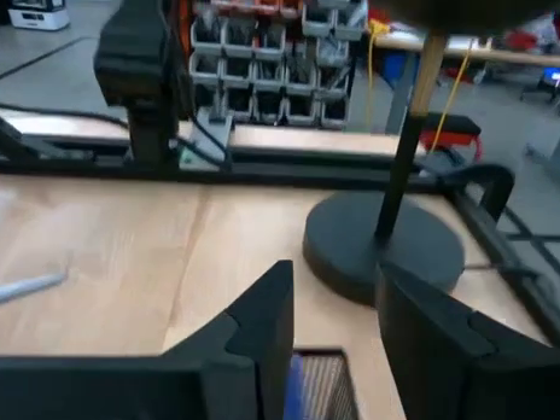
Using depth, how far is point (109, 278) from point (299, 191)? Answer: I'd say 23.2 cm.
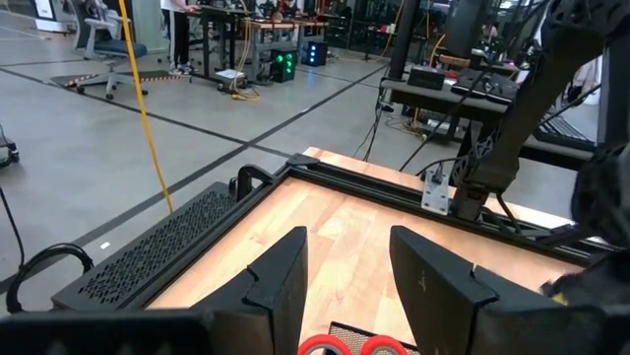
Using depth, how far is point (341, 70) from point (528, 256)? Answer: I'd say 576.6 cm.
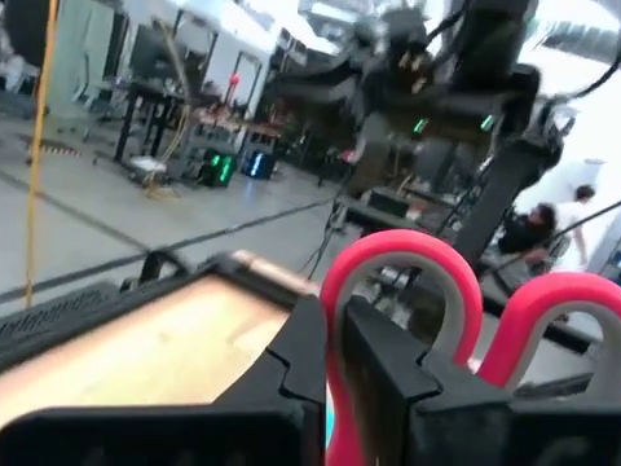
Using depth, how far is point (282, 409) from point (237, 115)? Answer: I'd say 575.7 cm.
